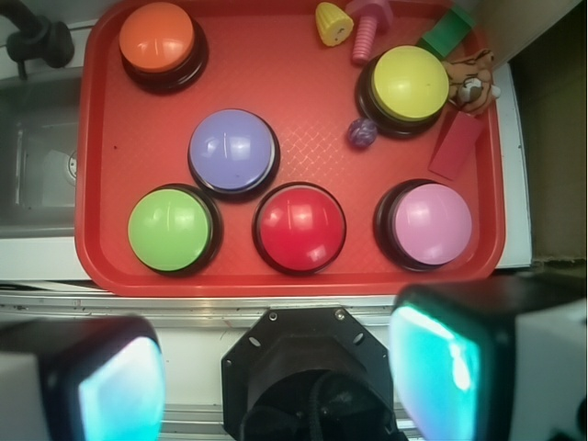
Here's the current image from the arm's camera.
Input: Tell me how wide the purple button at (x=234, y=151) is.
Output: 0.076 metres
Input: Let's figure out how wide the small shiny purple ball is.
Output: 0.028 metres
Input: distance camera the red tray
Output: 0.293 metres
